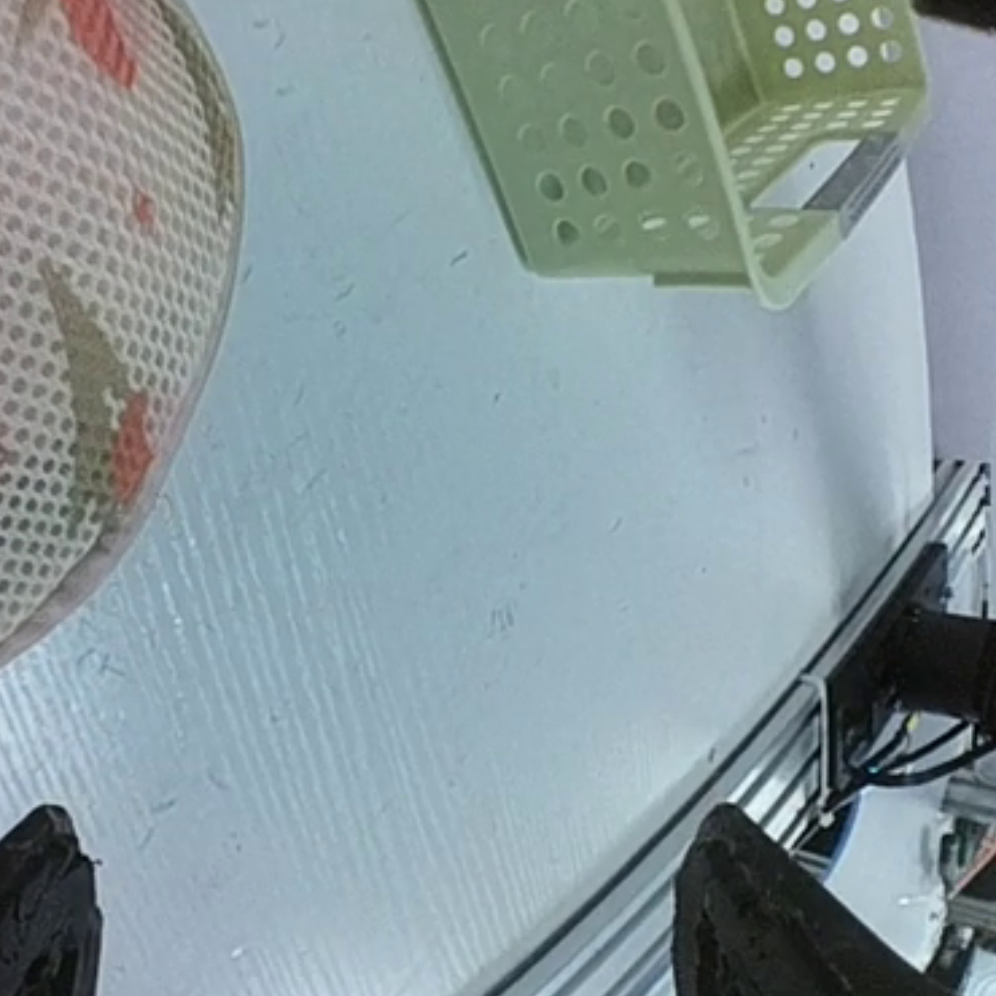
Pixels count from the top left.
Is the pale green basket at (663, 28) found on the right side of the jaws from the camera's view?
a) Yes b) No
-> a)
how much further does the gripper need to advance to be level with the pale green basket at (663, 28)
a) 6.2cm b) 15.4cm c) 9.8cm d) 24.2cm
-> b)
Is it an upward or downward move in the gripper's image to point at the pale green basket at (663, 28)?
a) up b) down
-> a)
